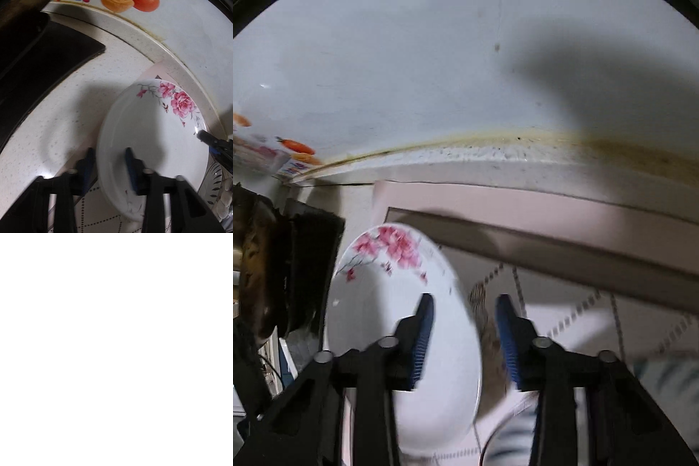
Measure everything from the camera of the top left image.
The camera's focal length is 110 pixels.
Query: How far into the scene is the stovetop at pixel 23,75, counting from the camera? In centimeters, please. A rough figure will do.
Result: 13 centimetres.
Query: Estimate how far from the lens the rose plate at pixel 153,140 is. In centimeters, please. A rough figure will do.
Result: It's about 16 centimetres away.
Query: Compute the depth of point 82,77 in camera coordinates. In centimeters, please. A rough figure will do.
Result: Roughly 17 centimetres.
